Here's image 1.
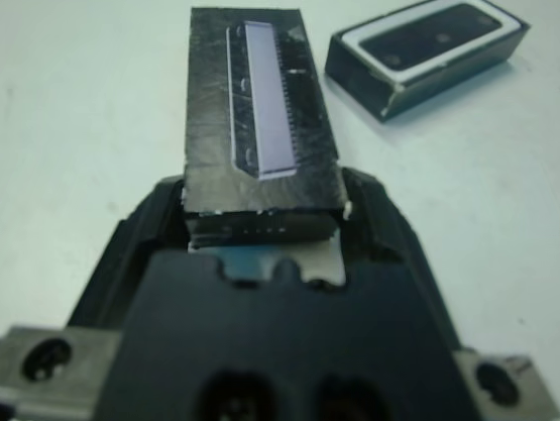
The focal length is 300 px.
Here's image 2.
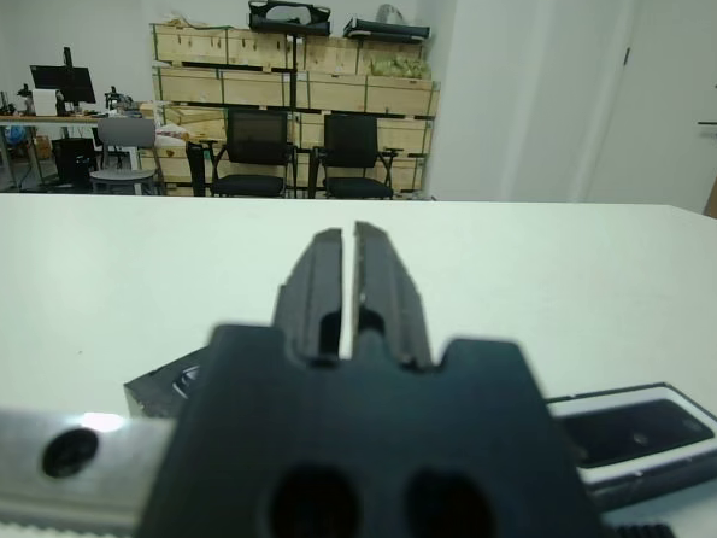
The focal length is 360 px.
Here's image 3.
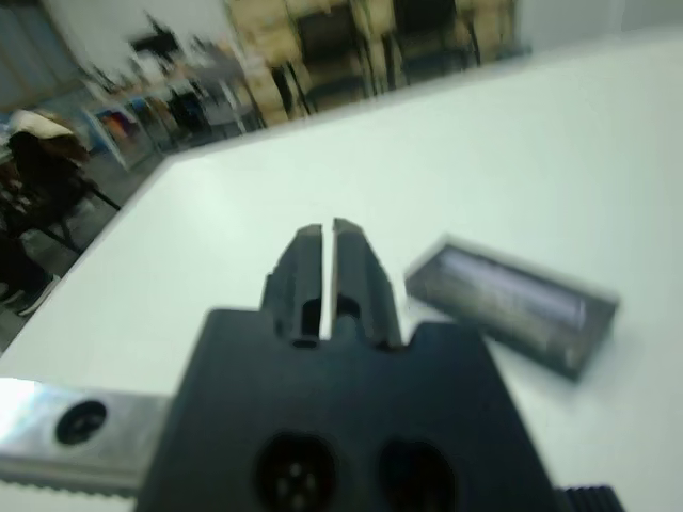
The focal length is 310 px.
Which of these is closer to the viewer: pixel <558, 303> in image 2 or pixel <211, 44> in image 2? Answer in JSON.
{"answer": "pixel <558, 303> in image 2"}

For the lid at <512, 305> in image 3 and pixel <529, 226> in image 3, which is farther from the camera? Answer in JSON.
{"answer": "pixel <529, 226> in image 3"}

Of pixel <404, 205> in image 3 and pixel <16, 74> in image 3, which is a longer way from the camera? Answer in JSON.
{"answer": "pixel <16, 74> in image 3"}

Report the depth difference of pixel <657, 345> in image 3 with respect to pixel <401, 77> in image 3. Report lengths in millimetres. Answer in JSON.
{"answer_mm": -2123}

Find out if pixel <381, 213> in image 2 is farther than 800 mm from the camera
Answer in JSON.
{"answer": false}

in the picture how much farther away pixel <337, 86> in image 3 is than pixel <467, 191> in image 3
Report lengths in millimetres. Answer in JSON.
{"answer_mm": 1811}

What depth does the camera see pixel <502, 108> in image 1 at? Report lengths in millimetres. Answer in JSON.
{"answer_mm": 162}

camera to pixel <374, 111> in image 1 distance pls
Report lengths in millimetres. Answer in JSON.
{"answer_mm": 150}

